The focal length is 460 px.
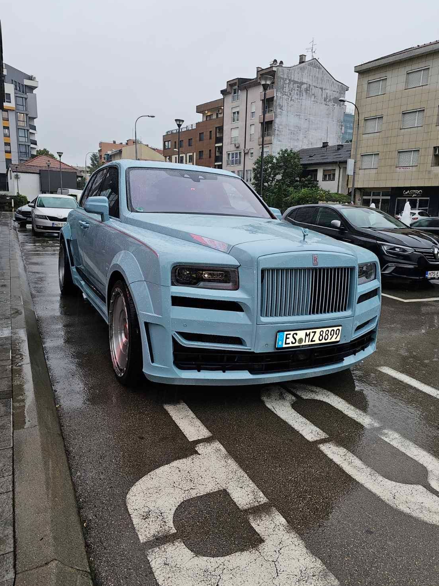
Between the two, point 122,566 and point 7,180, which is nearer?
point 122,566

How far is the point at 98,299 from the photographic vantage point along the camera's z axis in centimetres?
464

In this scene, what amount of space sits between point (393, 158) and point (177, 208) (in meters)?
37.3

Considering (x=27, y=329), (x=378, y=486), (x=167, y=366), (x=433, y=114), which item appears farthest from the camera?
(x=433, y=114)

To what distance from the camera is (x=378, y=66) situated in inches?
1483

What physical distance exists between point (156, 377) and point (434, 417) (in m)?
2.06

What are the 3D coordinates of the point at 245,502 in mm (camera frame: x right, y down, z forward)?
(133, 1056, 2326)

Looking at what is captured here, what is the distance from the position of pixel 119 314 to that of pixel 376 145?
3952 cm

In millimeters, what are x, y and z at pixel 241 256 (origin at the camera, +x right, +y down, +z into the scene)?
(146, -242, 3046)

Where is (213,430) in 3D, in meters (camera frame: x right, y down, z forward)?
(-0.04, 0.91, 3.07)

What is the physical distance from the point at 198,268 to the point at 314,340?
0.96 meters

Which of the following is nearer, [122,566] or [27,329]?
[122,566]

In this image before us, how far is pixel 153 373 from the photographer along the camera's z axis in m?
3.15

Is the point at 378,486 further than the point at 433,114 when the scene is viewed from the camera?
No

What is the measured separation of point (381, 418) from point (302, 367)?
0.71 m

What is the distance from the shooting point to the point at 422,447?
2.95m

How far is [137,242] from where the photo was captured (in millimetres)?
3437

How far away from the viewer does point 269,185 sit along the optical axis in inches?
1874

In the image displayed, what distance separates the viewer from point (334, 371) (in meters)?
3.47

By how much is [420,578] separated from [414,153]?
127 ft

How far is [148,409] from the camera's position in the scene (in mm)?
3344

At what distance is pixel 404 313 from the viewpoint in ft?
22.2

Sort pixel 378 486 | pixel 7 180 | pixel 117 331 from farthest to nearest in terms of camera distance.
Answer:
pixel 7 180
pixel 117 331
pixel 378 486
